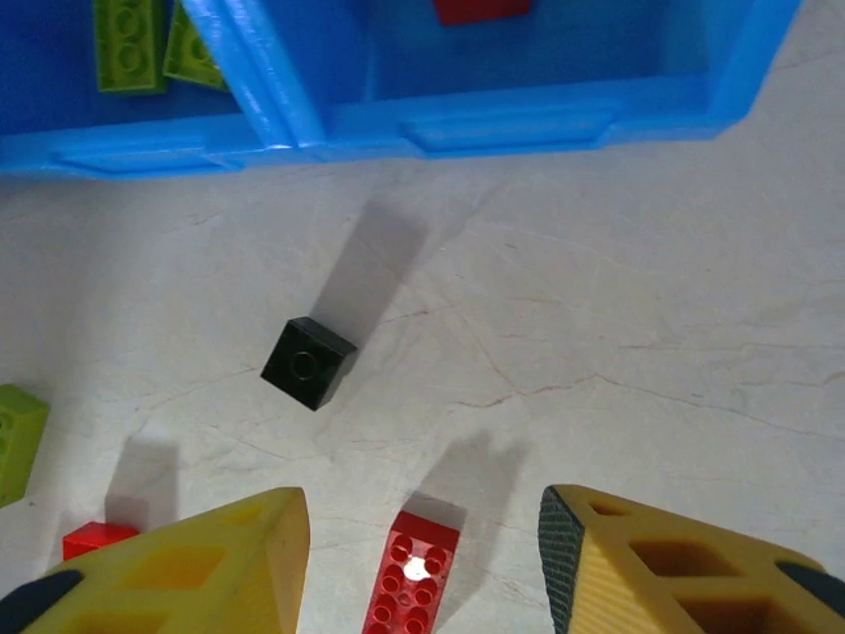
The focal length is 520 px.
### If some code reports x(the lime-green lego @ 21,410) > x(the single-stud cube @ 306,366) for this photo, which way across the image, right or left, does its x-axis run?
Left.

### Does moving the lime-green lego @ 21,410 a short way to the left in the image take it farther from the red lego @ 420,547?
Yes.

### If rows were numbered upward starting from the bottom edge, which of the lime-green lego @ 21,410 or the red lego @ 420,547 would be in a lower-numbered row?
The red lego.

